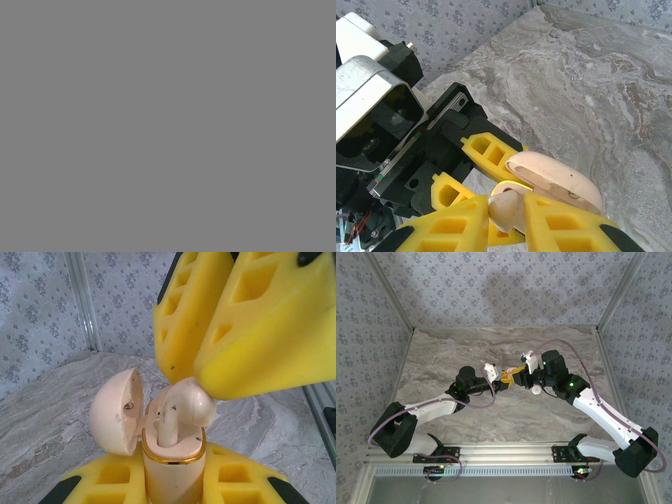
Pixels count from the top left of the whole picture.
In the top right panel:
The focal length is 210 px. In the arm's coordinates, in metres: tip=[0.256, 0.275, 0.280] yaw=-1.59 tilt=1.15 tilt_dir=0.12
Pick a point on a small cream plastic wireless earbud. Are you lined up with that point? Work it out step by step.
Small cream plastic wireless earbud: at (503, 212)
Where the gripper would land if lowered vertically: (506, 204)
Gap right in the picture: about -0.002 m
Gap up in the picture: about -0.004 m
Picture right, in the arm's axes = (cos(yaw), sin(yaw)) = (cos(-1.59), sin(-1.59)) = (-0.019, -1.000)
Picture up, in the arm's axes = (-sin(yaw), cos(yaw)) = (1.000, -0.019)
Move = gap right * picture right + gap up * picture up = -0.002 * (-0.019, -1.000) + (-0.004) * (1.000, -0.019) = (-0.004, 0.002) m
New position = tip + move = (0.256, 0.275) + (-0.004, 0.002) = (0.252, 0.277) m
Distance to move = sqrt((-0.004)^2 + 0.002^2) = 0.004 m
Lined up (within 0.02 m)? 0.004 < 0.02, so yes
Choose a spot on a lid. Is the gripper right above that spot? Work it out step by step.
Lid: at (556, 178)
Where the gripper would land if lowered vertically: (506, 204)
Gap right in the picture: about 0.024 m
Gap up in the picture: about 0.010 m
Picture right, in the arm's axes = (cos(yaw), sin(yaw)) = (cos(-1.59), sin(-1.59)) = (-0.019, -1.000)
Picture up, in the arm's axes = (-sin(yaw), cos(yaw)) = (1.000, -0.019)
Move = gap right * picture right + gap up * picture up = 0.024 * (-0.019, -1.000) + 0.010 * (1.000, -0.019) = (0.010, -0.024) m
New position = tip + move = (0.256, 0.275) + (0.010, -0.024) = (0.266, 0.251) m
Distance to move = sqrt(0.010^2 + (-0.024)^2) = 0.026 m
Lined up (within 0.02 m)? 0.026 >= 0.02, so no
